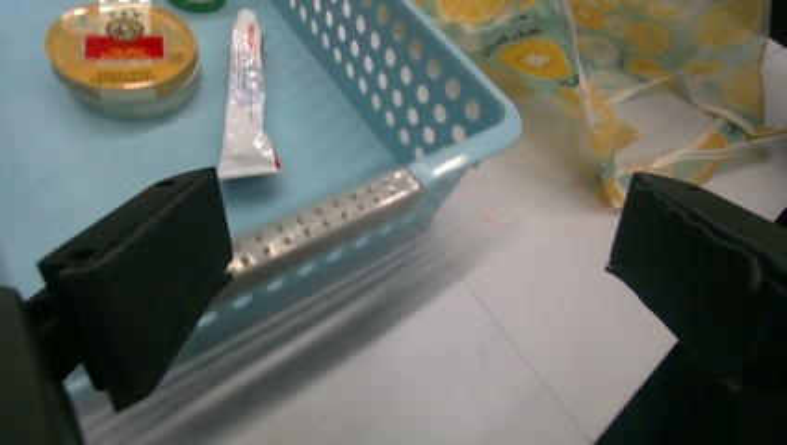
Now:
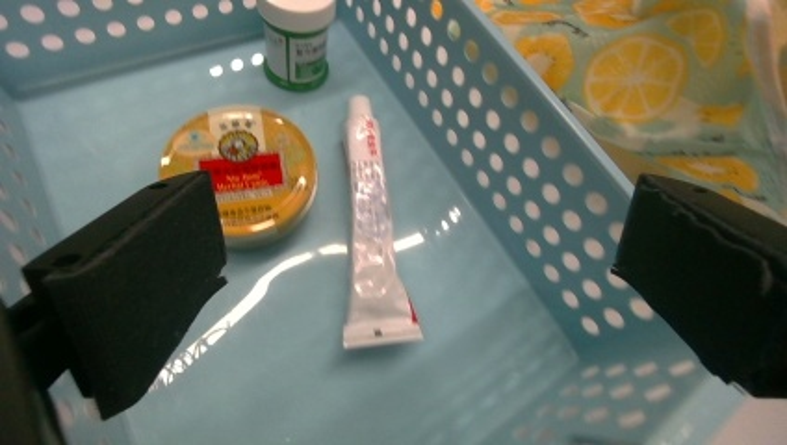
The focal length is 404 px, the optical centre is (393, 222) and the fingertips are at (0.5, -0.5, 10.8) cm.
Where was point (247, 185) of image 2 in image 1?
[129, 56]
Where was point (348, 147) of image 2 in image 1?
[230, 42]
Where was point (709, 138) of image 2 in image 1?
[518, 18]
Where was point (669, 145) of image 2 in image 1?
[495, 33]
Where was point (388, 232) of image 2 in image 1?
[260, 101]
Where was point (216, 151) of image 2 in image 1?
[103, 30]
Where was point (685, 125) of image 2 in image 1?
[505, 15]
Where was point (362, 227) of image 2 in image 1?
[237, 97]
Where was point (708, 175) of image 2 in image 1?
[541, 69]
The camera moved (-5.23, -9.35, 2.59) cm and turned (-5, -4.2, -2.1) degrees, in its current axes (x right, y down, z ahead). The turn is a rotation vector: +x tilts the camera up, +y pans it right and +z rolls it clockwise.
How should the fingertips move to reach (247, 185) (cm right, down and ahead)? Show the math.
Match in image 1: (129, 56)
Lens distortion: small
Without the rotation = (129, 56) rotated by (5, 4.2, 2.1) degrees = (167, 12)
Shift in y = 12 - 185 = -173 px
Pixels from centre = 12 - 222 = -210 px
Depth = (focal length × move down - pixels from centre × move ahead) / shift = (404 × (-9.35) - (-210) × 2.59) / (-173) = (-3777.4 - (-543.9)) / (-173) = -3233.5 / (-173) = 18.7 cm
Right of the camera = (x - centre x) × depth / focal length = (247 - 393) × 18.7 / 404 = -6.8 cm
Down from the camera = (y - centre y) × depth / focal length = (185 - 222) × 18.7 / 404 = -1.7 cm
Offset = (right, down, depth) - fingertips = (-6.8, -1.7, 18.7) - (0.5, -0.5, 10.8) = (-7.3, -1.2, 7.9) cm
Between the fingers? no
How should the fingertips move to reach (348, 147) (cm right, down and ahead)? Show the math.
Match in image 1: (230, 42)
Lens distortion: small
Without the rotation = (230, 42) rotated by (5, 4.2, 2.1) degrees = (265, -2)
Shift in y = -2 - 147 = -149 px
Pixels from centre = -2 - 222 = -224 px
Depth = (focal length × move down - pixels from centre × move ahead) / shift = (404 × (-9.35) - (-224) × 2.59) / (-149) = (-3777.4 - (-580.16)) / (-149) = -3197.24 / (-149) = 21.5 cm
Right of the camera = (x - centre x) × depth / focal length = (348 - 393) × 21.5 / 404 = -2.4 cm
Down from the camera = (y - centre y) × depth / focal length = (147 - 222) × 21.5 / 404 = -4.0 cm
Offset = (right, down, depth) - fingertips = (-2.4, -4.0, 21.5) - (0.5, -0.5, 10.8) = (-2.9, -3.5, 10.7) cm
Between the fingers? no
